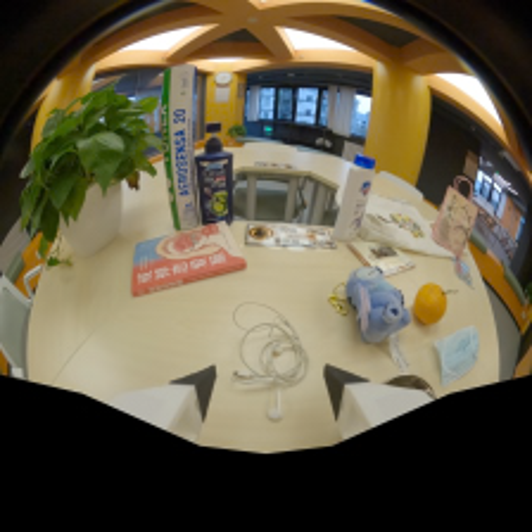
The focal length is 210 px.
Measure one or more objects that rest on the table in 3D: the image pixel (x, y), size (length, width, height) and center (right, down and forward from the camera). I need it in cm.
blue plush toy: [381, 309]; [11.5, 8.0, 7.8]; [15.3, 6.1, 27.0] cm

